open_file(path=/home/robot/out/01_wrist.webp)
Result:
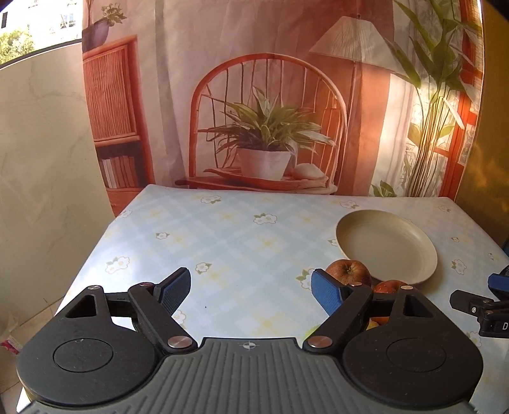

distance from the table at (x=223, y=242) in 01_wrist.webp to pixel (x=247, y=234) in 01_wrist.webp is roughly 47 millimeters
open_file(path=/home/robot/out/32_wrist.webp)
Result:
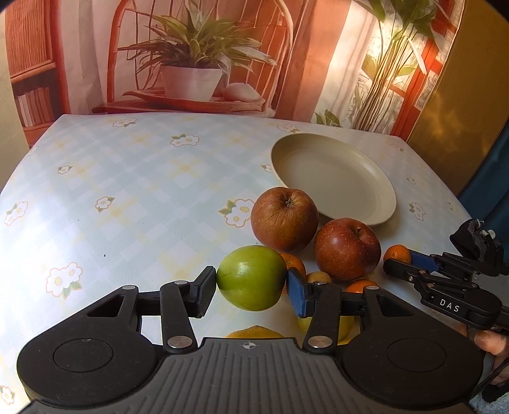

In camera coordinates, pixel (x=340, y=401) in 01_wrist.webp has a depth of 37 millimeters.
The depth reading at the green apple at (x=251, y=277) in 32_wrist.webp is 132 millimeters.
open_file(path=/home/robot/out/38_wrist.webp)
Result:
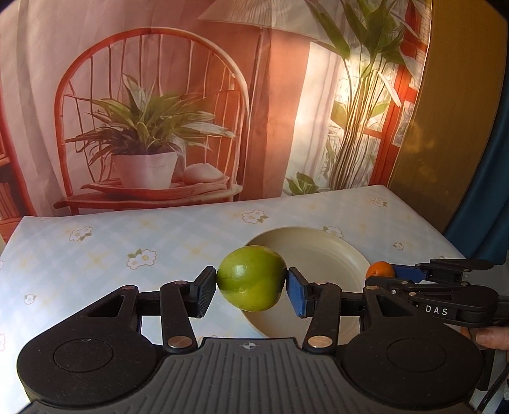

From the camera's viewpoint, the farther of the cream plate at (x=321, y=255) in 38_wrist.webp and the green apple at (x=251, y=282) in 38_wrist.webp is the cream plate.
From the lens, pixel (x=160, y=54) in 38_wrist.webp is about 322 millimeters away.
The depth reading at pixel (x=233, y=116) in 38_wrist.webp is 440 millimeters.
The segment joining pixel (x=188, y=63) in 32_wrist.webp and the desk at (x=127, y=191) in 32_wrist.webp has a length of 346 millimeters.
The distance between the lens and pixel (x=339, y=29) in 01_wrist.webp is 400 millimeters.
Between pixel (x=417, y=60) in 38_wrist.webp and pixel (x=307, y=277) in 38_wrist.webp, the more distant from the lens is pixel (x=417, y=60) in 38_wrist.webp.
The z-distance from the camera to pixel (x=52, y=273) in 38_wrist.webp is 255 millimeters.
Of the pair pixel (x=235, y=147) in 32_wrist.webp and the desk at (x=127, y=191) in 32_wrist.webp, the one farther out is pixel (x=235, y=147) in 32_wrist.webp.
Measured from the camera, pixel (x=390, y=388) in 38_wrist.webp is 37 millimeters away.
